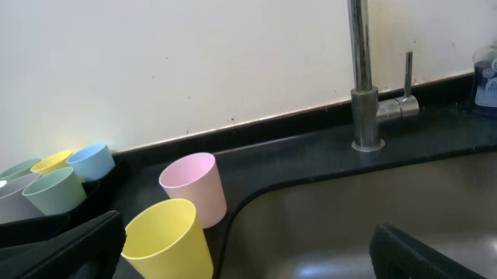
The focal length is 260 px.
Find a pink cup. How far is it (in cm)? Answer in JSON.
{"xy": [194, 190], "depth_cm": 30.8}
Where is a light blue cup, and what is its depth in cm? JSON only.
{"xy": [92, 163], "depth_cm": 48.0}
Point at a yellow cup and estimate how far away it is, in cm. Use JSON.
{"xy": [52, 163], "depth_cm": 52.3}
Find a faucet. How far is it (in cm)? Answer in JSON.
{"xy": [373, 111], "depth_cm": 37.9}
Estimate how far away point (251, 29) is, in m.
0.434
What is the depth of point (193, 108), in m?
0.504
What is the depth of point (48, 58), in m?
0.480
